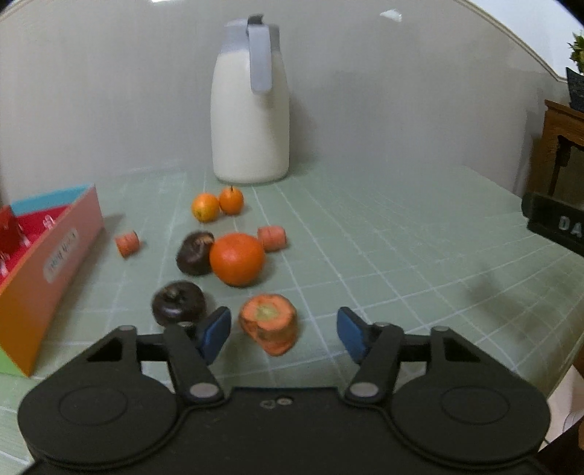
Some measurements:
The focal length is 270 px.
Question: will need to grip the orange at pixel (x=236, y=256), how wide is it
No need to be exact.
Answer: about 0.04 meters

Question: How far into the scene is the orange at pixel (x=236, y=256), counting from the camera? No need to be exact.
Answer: about 0.19 meters

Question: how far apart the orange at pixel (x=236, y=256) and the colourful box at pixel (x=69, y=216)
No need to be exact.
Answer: about 0.18 meters

